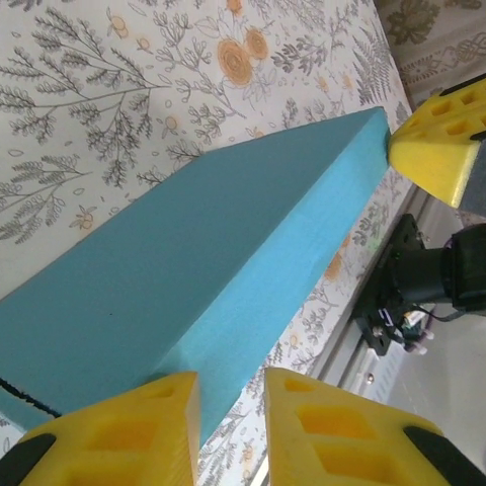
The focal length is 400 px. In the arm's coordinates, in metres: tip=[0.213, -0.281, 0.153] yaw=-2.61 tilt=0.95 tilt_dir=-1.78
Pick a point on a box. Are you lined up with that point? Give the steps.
Box: pixel (177, 272)
Where the gripper would land if lowered vertically: (34, 354)
Error right in the picture ≈ 0.009 m
Error up in the picture ≈ 0.031 m
Picture right, in the arm's axes = (cos(yaw), sin(yaw)) = (cos(-2.61), sin(-2.61)) = (-0.862, -0.507)
Picture up, in the arm's axes = (-sin(yaw), cos(yaw)) = (0.507, -0.862)
Move = error right × picture right + error up × picture up = 0.009 × (-0.862, -0.507) + 0.031 × (0.507, -0.862) = (0.008, -0.031) m
Target = tip + move = (0.213, -0.281) + (0.008, -0.031) = (0.221, -0.312) m
Length of the move = √(0.008² + (-0.031)²) = 0.032 m
Lined up (within 0.02 m)? 0.032 ≥ 0.02, so no
